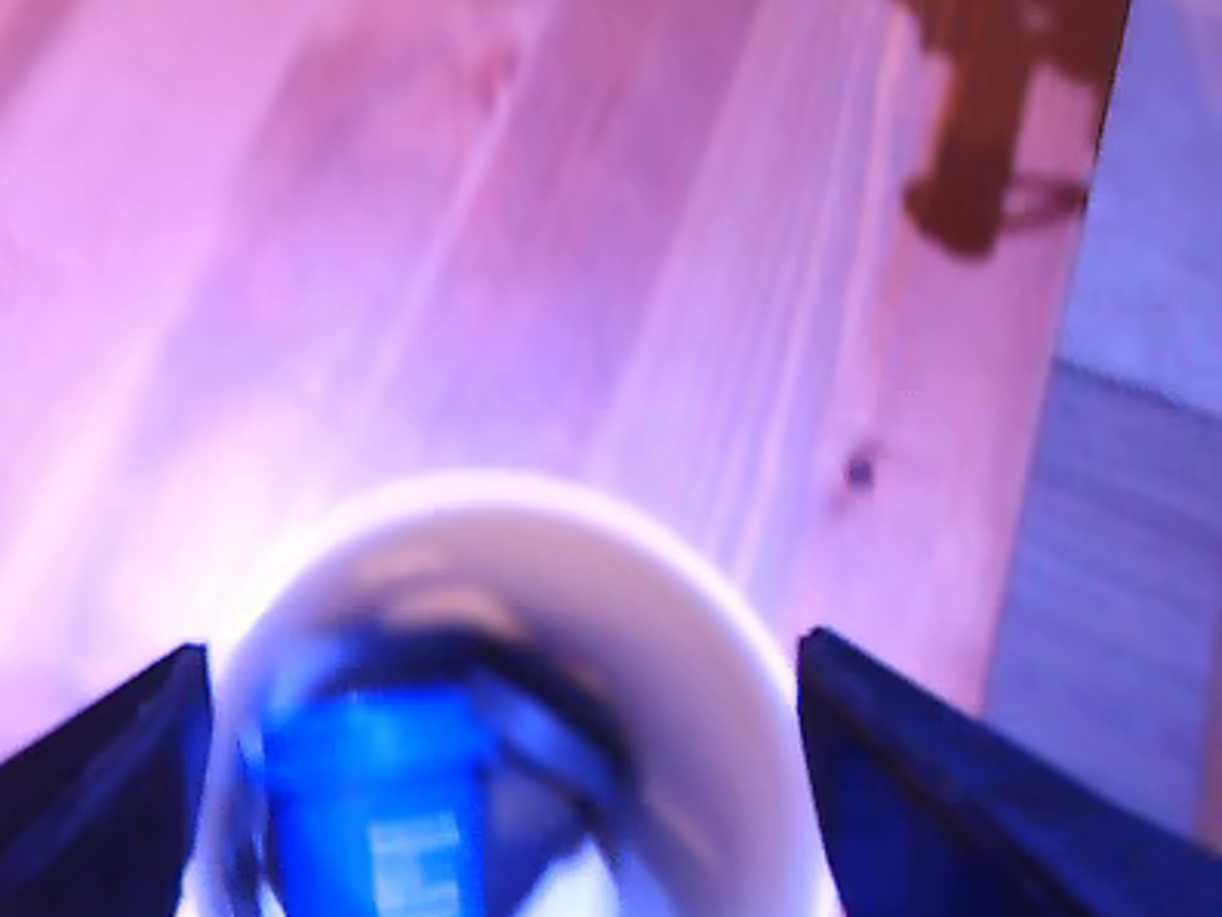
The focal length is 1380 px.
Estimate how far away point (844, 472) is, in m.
0.287
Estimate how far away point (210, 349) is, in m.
0.278
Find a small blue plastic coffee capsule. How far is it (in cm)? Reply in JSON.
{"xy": [367, 773], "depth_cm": 18.8}
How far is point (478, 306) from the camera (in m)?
0.290
